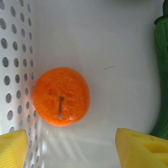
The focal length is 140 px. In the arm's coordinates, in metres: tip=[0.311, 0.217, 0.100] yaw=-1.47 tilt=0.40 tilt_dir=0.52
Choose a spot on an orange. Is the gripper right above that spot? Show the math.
Orange: at (61, 96)
Going straight down, the gripper lands at: (78, 117)
Gap right in the picture ~ -0.015 m
Gap up in the picture ~ 0.022 m
Picture right, in the arm's axes = (cos(yaw), sin(yaw)) = (cos(-1.47), sin(-1.47)) = (0.101, -0.995)
Picture up, in the arm's axes = (-sin(yaw), cos(yaw)) = (0.995, 0.101)
Move = gap right * picture right + gap up * picture up = -0.015 * (0.101, -0.995) + 0.022 * (0.995, 0.101) = (0.020, 0.017) m
Goal = tip + move = (0.311, 0.217) + (0.020, 0.017) = (0.331, 0.234) m
Length of the move = sqrt(0.020**2 + 0.017**2) = 0.026 m
Lined up (within 0.02 m)? 0.026 >= 0.02, so no
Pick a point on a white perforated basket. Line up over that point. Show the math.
White perforated basket: at (10, 70)
Going straight down, the gripper lands at: (78, 117)
Gap right in the picture ~ -0.054 m
Gap up in the picture ~ 0.047 m
Picture right, in the arm's axes = (cos(yaw), sin(yaw)) = (cos(-1.47), sin(-1.47)) = (0.101, -0.995)
Picture up, in the arm's axes = (-sin(yaw), cos(yaw)) = (0.995, 0.101)
Move = gap right * picture right + gap up * picture up = -0.054 * (0.101, -0.995) + 0.047 * (0.995, 0.101) = (0.041, 0.058) m
Goal = tip + move = (0.311, 0.217) + (0.041, 0.058) = (0.352, 0.275) m
Length of the move = sqrt(0.041**2 + 0.058**2) = 0.071 m
Lined up to begin with (within 0.02 m)? 0.071 >= 0.02, so no
